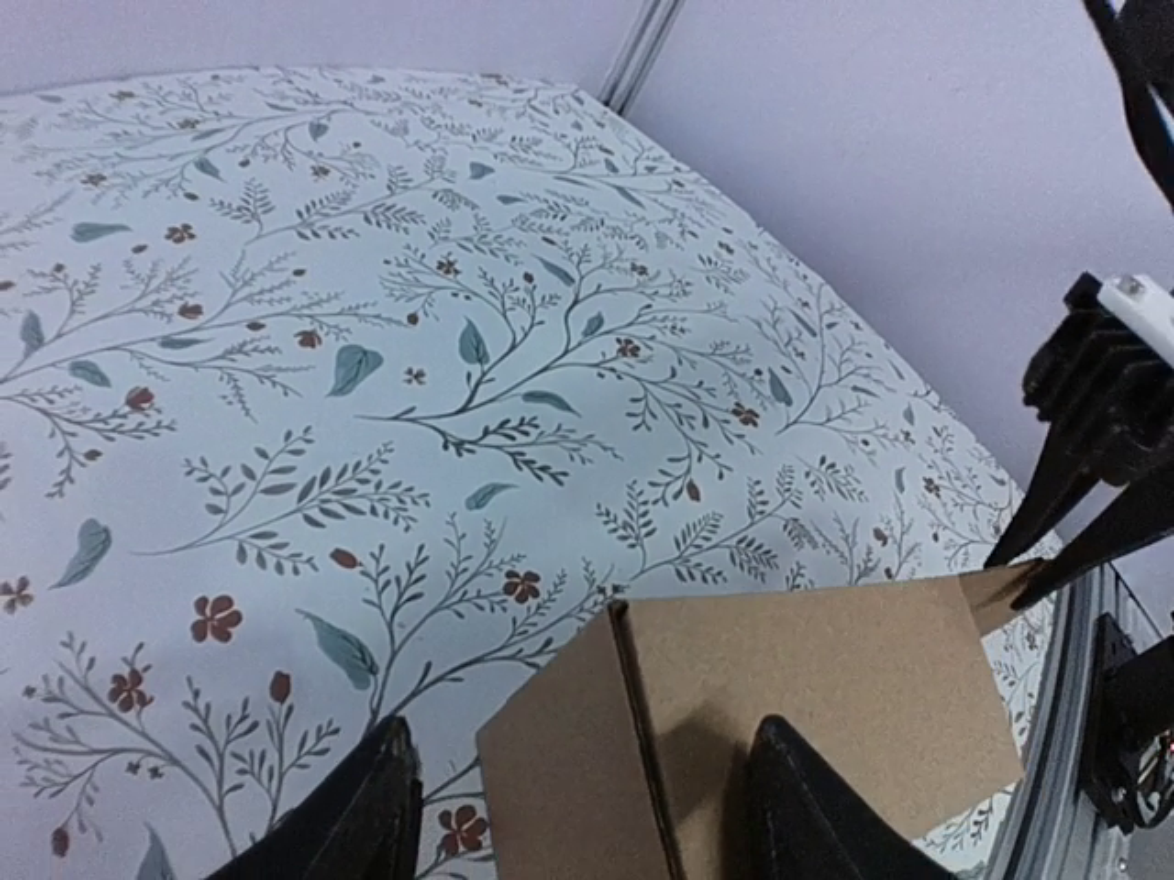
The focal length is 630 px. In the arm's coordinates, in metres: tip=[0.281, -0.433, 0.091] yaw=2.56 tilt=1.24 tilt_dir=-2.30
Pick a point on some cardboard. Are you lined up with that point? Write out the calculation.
Cardboard: at (613, 756)
Going straight down, the gripper lands at: (454, 820)
Gap right in the picture: about 0.006 m
Gap up in the picture: about 0.000 m
Picture right, in the arm's axes = (cos(yaw), sin(yaw)) = (cos(2.56), sin(2.56)) = (-0.836, 0.549)
Picture up, in the arm's axes = (-sin(yaw), cos(yaw)) = (-0.549, -0.836)
Move = gap right * picture right + gap up * picture up = 0.006 * (-0.836, 0.549) + 0.000 * (-0.549, -0.836) = (-0.005, 0.003) m
Target = tip + move = (0.281, -0.433) + (-0.005, 0.003) = (0.276, -0.430) m
Distance to move = sqrt((-0.005)^2 + 0.003^2) = 0.006 m
Lined up (within 0.02 m)? 0.006 < 0.02, so yes
